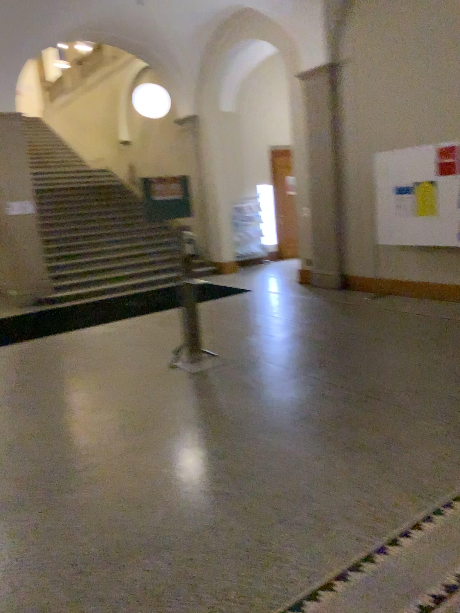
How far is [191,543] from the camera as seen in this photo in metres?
2.33

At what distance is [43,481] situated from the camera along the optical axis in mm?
3010

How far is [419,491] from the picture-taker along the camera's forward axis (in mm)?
2588

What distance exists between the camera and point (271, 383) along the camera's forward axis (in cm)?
423

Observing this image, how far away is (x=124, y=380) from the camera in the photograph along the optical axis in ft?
15.1

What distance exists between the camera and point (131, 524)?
8.24 feet

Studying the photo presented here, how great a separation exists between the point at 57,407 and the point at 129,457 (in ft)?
4.00

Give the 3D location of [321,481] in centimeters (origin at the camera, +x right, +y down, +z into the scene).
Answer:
(50, 98, 274)

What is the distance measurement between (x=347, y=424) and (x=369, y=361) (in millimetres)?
1254

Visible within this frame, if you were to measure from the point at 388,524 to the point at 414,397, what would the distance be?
5.03 feet

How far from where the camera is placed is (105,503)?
8.91 feet

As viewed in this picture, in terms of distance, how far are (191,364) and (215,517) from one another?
2406 mm

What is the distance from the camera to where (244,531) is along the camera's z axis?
7.81 ft

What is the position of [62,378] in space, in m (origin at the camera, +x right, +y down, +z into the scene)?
(-1.59, 0.75, 4.84)

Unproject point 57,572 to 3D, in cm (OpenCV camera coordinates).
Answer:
(-75, 119, 222)

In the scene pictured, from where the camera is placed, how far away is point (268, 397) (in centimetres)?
394

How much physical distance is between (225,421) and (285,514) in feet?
3.85
